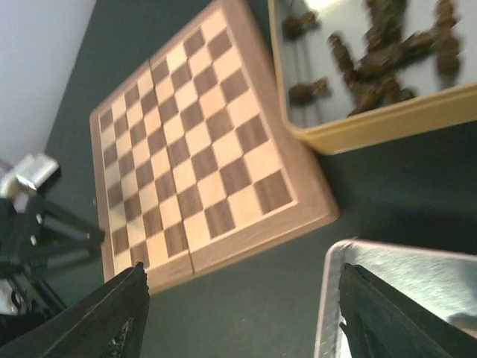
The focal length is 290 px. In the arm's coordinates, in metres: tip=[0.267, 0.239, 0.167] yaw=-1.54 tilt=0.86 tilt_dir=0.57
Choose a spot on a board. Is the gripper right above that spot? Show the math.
Board: at (206, 183)
Going straight down, the gripper lands at: (334, 268)
Error right in the picture ≈ -0.127 m
Error up in the picture ≈ 0.080 m
Picture right, in the arm's axes = (cos(yaw), sin(yaw)) = (cos(-1.54), sin(-1.54)) = (0.031, -1.000)
Picture up, in the arm's axes = (-sin(yaw), cos(yaw)) = (1.000, 0.031)
Move = error right × picture right + error up × picture up = -0.127 × (0.031, -1.000) + 0.080 × (1.000, 0.031) = (0.076, 0.129) m
New position = tip + move = (0.267, 0.239) + (0.076, 0.129) = (0.343, 0.368) m
Distance to move = √(0.076² + 0.129²) = 0.150 m
Lined up (within 0.02 m)? 0.150 ≥ 0.02, so no
